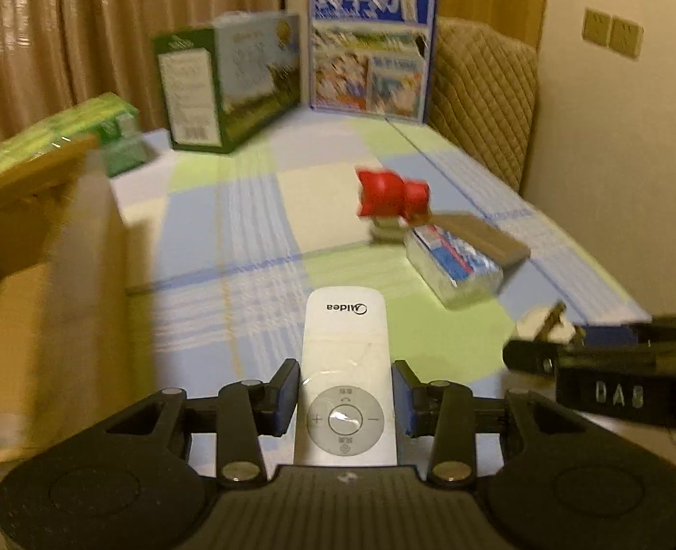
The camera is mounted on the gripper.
Q: I'm trying to figure out if the green-and-white carton at column 231, row 78 or the white Midea remote at column 345, row 359 is closer to the camera. Which? Tell me briefly.
A: The white Midea remote sits closer.
Q: Estimate how far from the lens the blue milk carton at column 371, row 44 is. Tell me briefly.
A: Around 539 millimeters.
Q: Out of the point at column 593, row 55 and the point at column 493, row 371, which is closer in? Tell me briefly.
A: The point at column 493, row 371, it seems.
Q: how far the white Midea remote at column 345, row 359 from the blue milk carton at column 371, row 44
Tell me briefly.
A: Approximately 587 millimeters.
